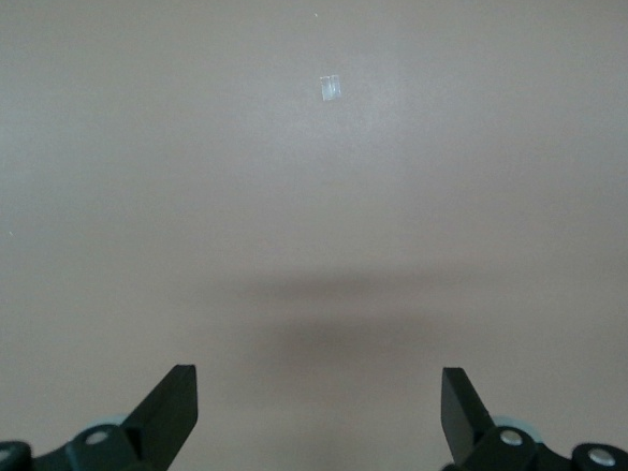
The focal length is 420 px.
(1) Give the straight-line distance between the small pale scrap and the tool tip. Roughly is fine. Answer in a sentence.
Solution: Distance is 0.43 m.
